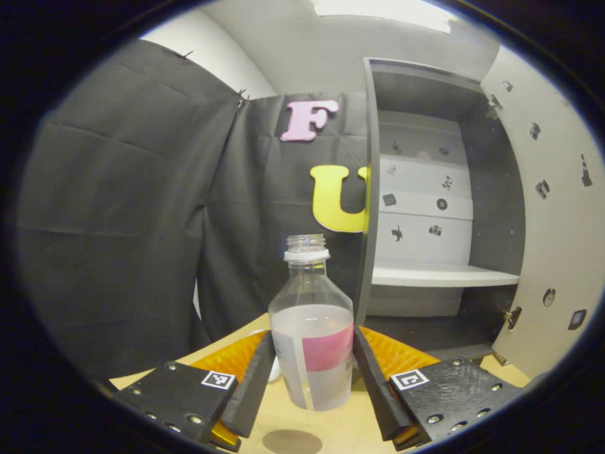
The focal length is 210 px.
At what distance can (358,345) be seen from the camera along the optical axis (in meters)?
0.111

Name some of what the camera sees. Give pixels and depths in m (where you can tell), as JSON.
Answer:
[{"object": "bottle", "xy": [311, 327], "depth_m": 0.105}, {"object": "open cabinet", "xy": [441, 252], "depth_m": 0.522}, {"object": "wooden desk", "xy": [346, 429]}]

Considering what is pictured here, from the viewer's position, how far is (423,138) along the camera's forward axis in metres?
0.542

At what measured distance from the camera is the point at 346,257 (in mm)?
790

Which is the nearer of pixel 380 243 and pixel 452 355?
pixel 452 355

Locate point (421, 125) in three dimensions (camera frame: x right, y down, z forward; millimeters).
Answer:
(419, -417, 541)

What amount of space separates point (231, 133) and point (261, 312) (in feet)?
3.641

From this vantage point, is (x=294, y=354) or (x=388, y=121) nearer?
(x=294, y=354)

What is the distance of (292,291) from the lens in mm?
121

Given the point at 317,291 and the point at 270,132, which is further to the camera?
the point at 270,132

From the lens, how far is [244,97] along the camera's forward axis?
112.4cm

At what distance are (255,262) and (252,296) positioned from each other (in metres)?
0.192

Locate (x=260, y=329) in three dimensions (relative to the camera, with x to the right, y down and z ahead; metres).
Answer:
(-0.173, 0.463, 0.701)

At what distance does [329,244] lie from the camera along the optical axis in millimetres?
812

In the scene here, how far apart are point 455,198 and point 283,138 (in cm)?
85.6

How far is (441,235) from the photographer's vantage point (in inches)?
20.81

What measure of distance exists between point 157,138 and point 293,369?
3.490 ft

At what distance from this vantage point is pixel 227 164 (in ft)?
3.168
